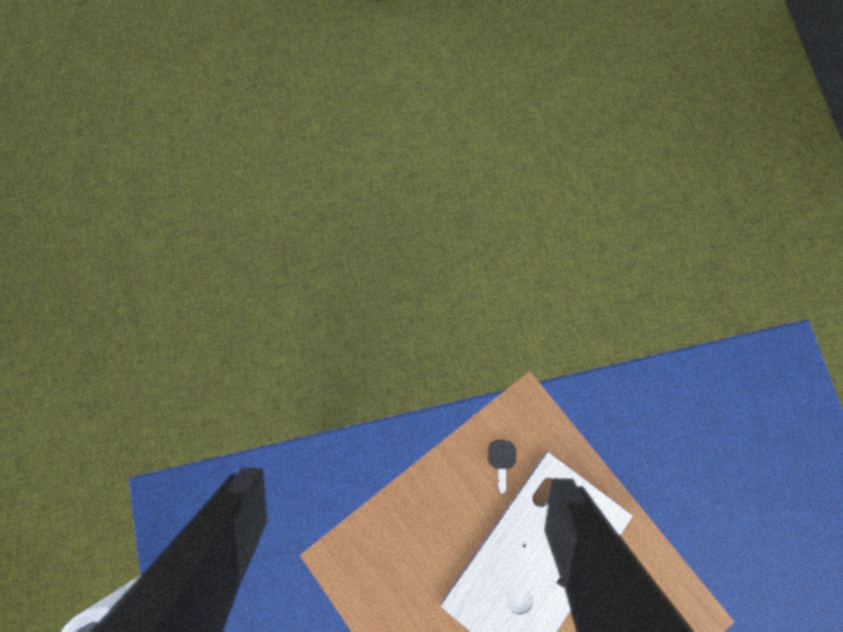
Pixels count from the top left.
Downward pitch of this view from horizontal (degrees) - 81°
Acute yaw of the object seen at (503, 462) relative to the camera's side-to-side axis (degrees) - 88°
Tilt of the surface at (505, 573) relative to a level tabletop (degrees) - 0°
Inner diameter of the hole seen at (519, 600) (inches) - 1.0 in
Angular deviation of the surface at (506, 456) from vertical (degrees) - 90°
